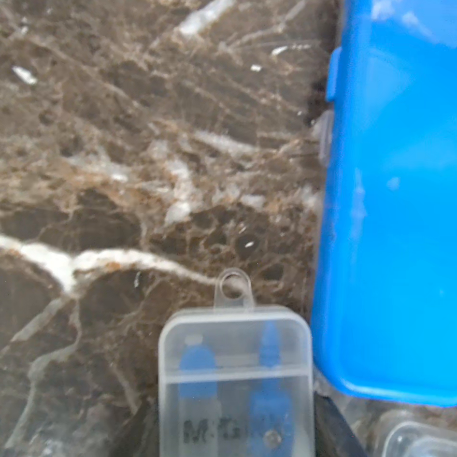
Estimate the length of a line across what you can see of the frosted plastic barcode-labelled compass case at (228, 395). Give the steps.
True span ≈ 4.0 cm
Edge pixels: (159, 396), (312, 395)
Span in the image = √((312 − 159)² + (396 − 395)²) = 153 px
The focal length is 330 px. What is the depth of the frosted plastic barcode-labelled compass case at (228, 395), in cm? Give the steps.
Distance from the camera = focal length × true span / span in the image = 330 × 4.0 / 153 = 8.6 cm
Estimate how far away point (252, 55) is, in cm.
10.9
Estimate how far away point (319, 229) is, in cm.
10.8
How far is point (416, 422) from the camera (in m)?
0.107
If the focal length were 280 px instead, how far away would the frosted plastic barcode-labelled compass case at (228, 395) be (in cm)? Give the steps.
Distance from the camera = focal length × true span / span in the image = 280 × 4.0 / 153 = 7.3 cm
